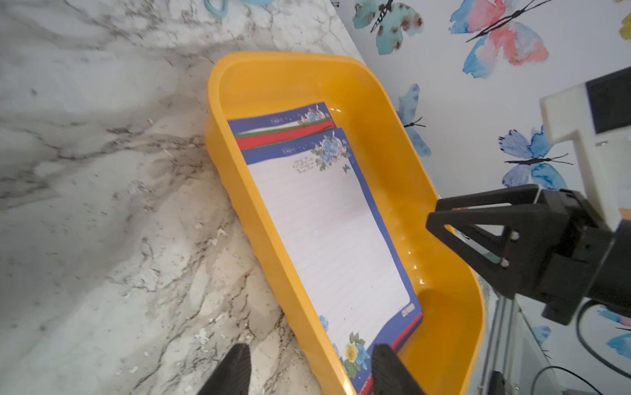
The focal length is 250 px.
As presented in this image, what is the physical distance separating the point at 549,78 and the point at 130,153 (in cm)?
56.5

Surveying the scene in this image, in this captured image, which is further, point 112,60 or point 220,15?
point 220,15

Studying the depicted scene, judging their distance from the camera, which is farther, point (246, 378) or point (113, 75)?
point (113, 75)

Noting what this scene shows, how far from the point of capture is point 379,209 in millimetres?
357

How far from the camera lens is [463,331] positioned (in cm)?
30.9

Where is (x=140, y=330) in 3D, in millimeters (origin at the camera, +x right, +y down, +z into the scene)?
(-120, 86, 167)

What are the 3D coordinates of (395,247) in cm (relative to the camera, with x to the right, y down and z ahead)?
(11.1, 6.6, 35.5)

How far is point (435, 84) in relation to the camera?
0.505 meters

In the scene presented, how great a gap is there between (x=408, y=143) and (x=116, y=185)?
310mm

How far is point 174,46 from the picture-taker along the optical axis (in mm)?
254

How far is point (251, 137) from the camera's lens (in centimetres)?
25.6

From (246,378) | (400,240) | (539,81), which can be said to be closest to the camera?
(246,378)

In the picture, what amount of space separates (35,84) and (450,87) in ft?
1.835

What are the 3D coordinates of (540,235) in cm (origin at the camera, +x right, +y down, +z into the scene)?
(14.2, 2.3, 16.3)

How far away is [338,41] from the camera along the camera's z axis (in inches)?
18.00

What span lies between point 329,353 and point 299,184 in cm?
15.9

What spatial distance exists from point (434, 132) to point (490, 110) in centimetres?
9.8

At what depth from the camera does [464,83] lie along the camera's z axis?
1.563 feet

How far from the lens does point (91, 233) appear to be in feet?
0.552

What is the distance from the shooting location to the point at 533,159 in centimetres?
45.8

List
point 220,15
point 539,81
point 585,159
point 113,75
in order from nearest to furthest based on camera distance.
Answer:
point 585,159 < point 113,75 < point 220,15 < point 539,81

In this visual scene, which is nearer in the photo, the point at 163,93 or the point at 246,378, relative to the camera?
the point at 246,378

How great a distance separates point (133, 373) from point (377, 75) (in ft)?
1.935
